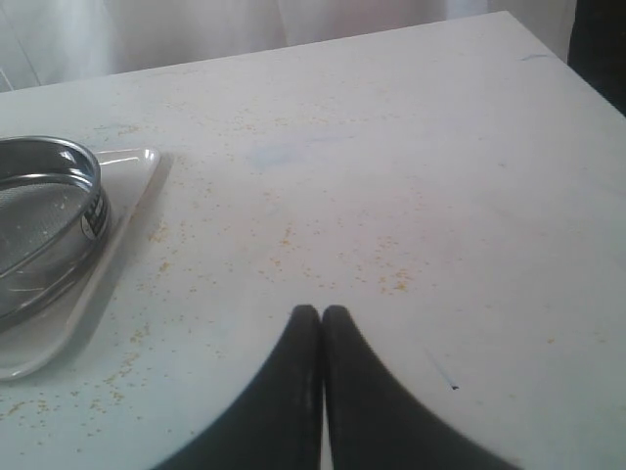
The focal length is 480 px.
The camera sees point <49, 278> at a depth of 13.6 inches.
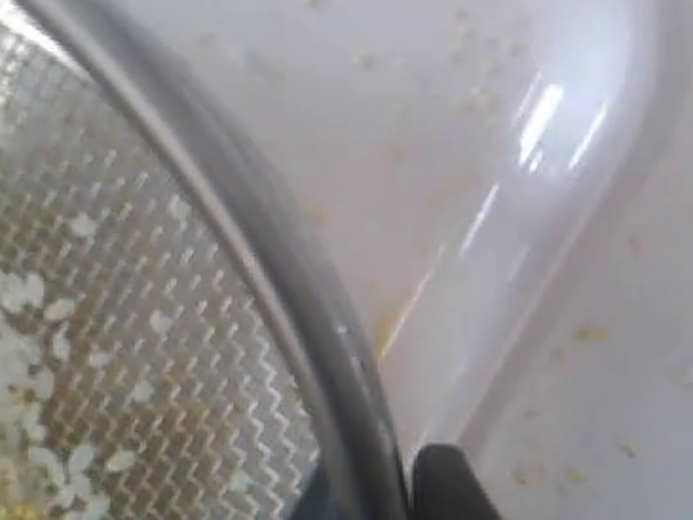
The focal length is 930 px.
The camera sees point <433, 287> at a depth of 6.2 inches.
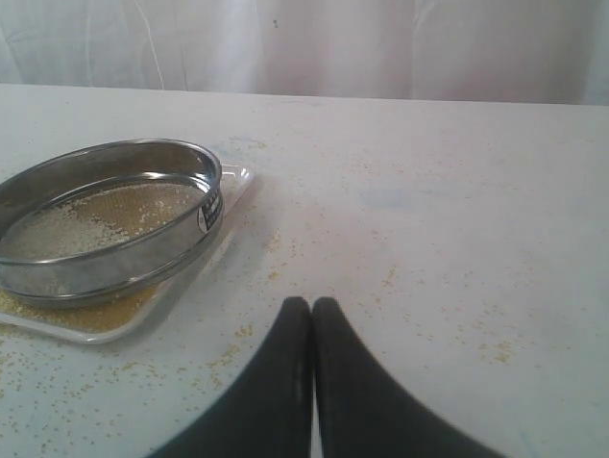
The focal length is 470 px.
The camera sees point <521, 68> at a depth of 27.2 inches.
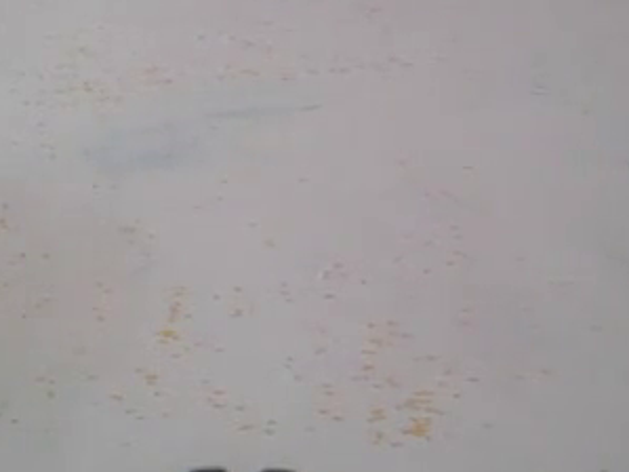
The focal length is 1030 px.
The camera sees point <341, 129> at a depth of 18.0 inches.
